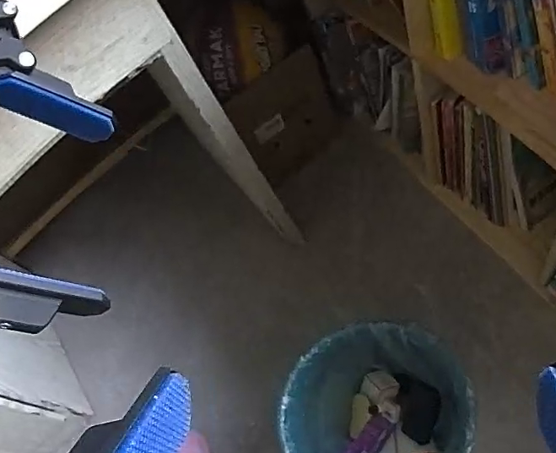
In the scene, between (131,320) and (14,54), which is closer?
(14,54)

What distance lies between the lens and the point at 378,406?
2.444 feet

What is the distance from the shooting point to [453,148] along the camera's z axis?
32.02 inches

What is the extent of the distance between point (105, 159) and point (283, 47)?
0.532 m

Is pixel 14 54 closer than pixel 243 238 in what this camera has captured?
Yes

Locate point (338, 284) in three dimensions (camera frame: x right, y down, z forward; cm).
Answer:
(11.1, 10.6, 94.5)

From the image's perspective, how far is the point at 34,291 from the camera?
0.150 m

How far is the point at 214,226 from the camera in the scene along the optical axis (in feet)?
3.525

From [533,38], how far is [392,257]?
507mm

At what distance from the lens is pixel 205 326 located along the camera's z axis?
98.7 centimetres

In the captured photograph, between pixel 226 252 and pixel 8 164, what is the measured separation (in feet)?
1.935

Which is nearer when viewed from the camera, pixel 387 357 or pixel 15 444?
pixel 387 357

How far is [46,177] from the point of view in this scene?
110.0cm

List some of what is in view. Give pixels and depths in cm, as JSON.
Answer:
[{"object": "desk", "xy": [153, 59], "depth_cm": 52.8}, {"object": "purple wrapper", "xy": [359, 448], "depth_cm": 67.0}]

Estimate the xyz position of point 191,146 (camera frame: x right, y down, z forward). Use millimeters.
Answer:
(-201, -183, 1178)

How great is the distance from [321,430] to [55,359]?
0.608 metres

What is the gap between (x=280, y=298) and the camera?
0.968m

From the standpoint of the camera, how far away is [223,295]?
1004 millimetres
